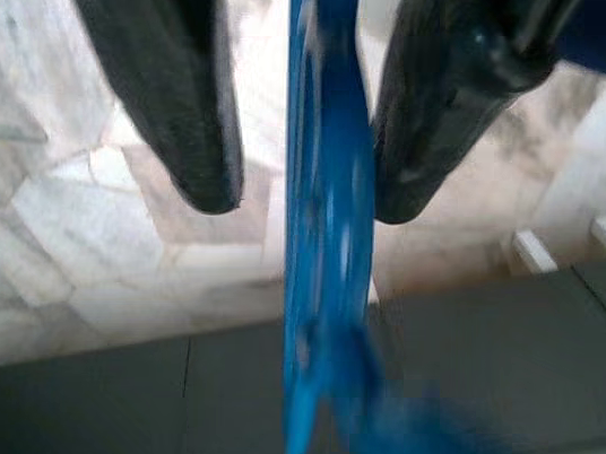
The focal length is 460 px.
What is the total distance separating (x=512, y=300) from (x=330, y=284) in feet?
3.023

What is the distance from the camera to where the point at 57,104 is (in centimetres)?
75.5

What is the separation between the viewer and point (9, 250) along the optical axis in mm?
965

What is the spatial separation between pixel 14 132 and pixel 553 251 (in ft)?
3.527

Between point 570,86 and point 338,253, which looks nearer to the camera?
point 338,253

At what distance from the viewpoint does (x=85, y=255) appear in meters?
1.002

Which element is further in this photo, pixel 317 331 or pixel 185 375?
pixel 185 375

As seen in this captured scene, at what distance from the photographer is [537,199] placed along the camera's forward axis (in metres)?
1.030

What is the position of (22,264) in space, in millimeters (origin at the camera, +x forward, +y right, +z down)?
(1002, -623, 84)

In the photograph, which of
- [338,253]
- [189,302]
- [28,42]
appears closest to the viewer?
[338,253]

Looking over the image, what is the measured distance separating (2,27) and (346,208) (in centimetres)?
80.6

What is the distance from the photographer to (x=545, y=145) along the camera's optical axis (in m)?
0.909

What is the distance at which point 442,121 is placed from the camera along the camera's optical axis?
0.220 ft

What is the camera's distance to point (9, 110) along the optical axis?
756mm

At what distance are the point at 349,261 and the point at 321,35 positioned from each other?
3.9 centimetres

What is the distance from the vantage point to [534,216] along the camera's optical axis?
105.5cm

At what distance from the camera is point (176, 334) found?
916 millimetres

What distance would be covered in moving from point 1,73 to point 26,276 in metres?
0.468

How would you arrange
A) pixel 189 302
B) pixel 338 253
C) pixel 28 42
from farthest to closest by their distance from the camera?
pixel 189 302, pixel 28 42, pixel 338 253

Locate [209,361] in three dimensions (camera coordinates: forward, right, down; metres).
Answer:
(0.849, -0.174, 0.252)

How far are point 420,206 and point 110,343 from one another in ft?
3.054

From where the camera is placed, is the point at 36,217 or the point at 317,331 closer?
the point at 317,331

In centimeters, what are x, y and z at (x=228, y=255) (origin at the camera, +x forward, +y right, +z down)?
(102.2, -16.5, 6.4)
